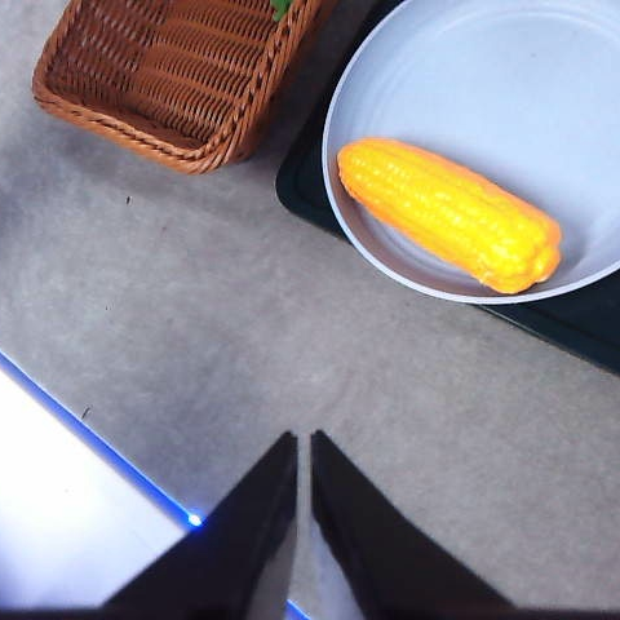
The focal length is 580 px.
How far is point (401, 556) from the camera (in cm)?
7.4
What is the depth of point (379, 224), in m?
0.340
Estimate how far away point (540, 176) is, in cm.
31.8
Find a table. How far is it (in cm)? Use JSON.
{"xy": [137, 297], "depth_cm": 41.5}
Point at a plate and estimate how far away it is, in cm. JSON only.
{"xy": [601, 78], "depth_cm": 31.7}
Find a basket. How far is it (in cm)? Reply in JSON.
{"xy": [181, 71], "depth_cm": 44.1}
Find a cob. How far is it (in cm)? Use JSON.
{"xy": [446, 213], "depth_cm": 29.1}
